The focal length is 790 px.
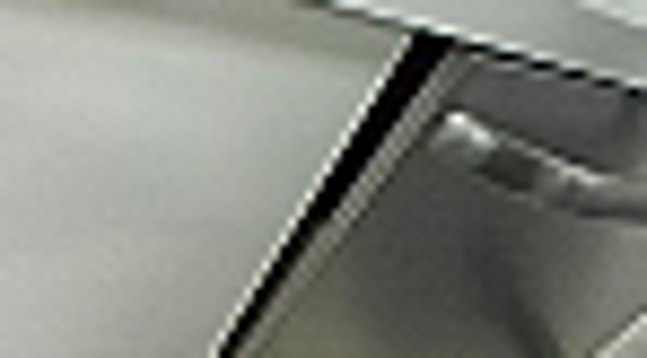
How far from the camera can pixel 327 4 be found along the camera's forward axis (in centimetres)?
37.1

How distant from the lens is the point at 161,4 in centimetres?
33.6

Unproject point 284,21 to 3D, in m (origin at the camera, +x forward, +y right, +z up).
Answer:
(0.370, -0.016, 0.069)

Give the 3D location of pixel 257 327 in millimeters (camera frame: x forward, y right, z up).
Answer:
(542, -44, -101)

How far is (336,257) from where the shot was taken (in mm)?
506

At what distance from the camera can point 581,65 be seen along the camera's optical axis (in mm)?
451

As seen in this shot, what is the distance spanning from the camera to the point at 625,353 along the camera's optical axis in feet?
3.51

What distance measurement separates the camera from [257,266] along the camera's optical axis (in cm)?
50.1

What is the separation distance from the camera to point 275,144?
1.403 ft

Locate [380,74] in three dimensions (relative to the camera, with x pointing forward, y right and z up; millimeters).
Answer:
(421, 31, 54)

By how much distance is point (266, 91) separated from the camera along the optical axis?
0.40m

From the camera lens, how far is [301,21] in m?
0.37
